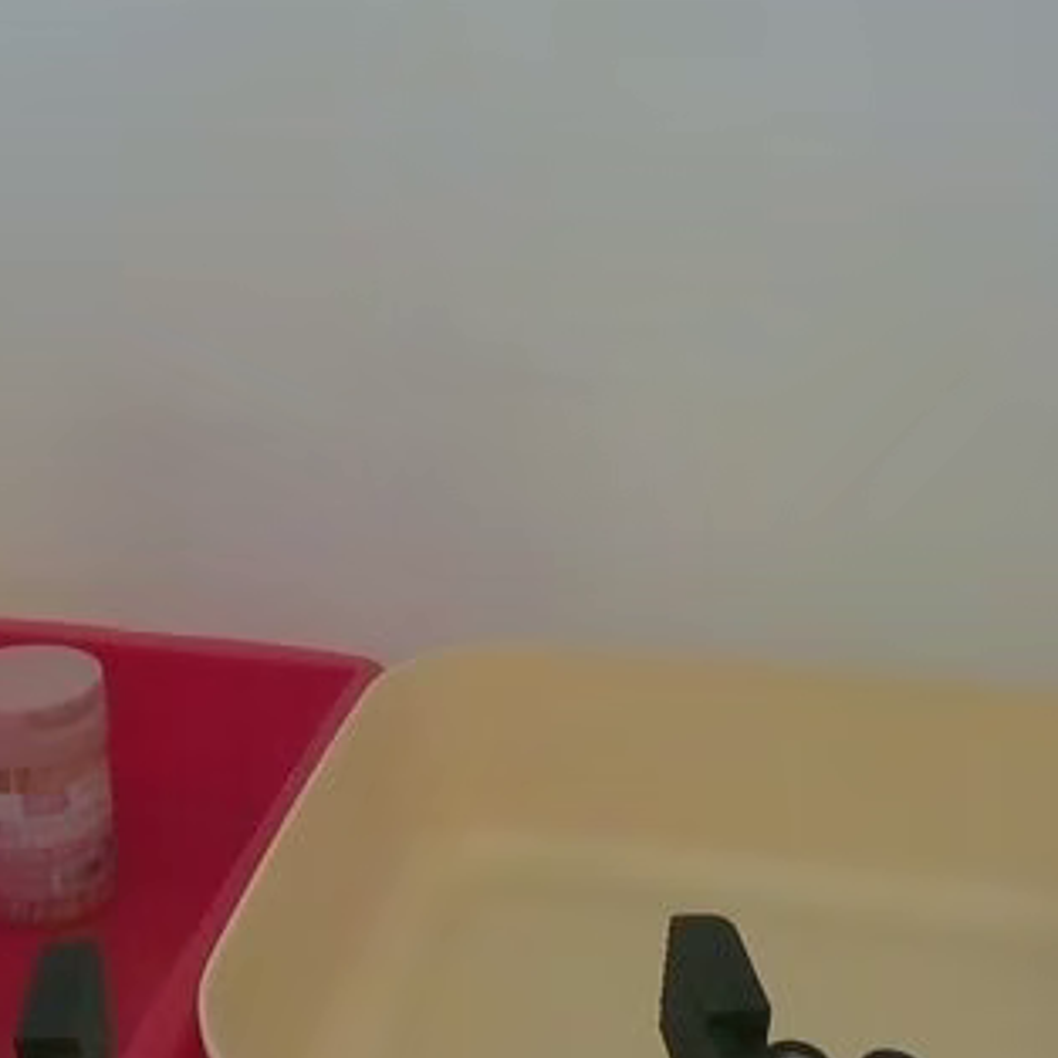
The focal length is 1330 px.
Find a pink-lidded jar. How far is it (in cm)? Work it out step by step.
Location: (21, 704)
Edges: (19, 646), (47, 922)
Size in the image = sqrt((47 - 19)^2 + (922 - 646)^2) = 277 px
Physical size: about 8.9 cm
Distance = focal length * physical size / size in the image = 1330 * 8.9 / 277 = 42.7 cm
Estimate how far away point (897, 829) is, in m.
0.443
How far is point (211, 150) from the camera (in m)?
0.483
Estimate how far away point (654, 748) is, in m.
0.455
